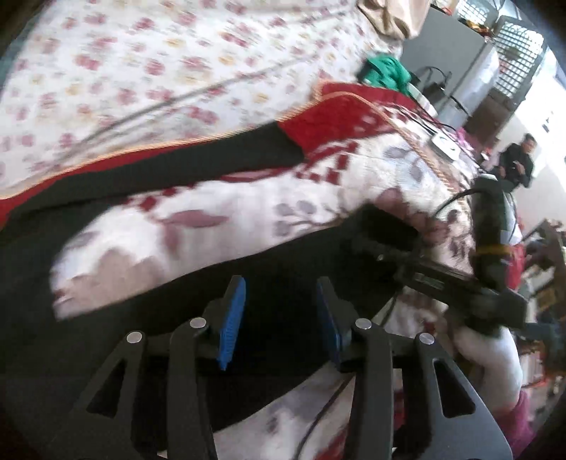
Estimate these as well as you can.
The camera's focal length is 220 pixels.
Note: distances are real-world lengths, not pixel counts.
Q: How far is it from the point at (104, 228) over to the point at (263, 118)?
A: 12.3in.
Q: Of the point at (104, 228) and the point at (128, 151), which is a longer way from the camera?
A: The point at (128, 151).
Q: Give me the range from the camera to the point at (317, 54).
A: 12.9in.
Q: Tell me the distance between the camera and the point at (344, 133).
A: 12.5in.
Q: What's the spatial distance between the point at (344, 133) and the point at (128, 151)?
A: 13.7in.
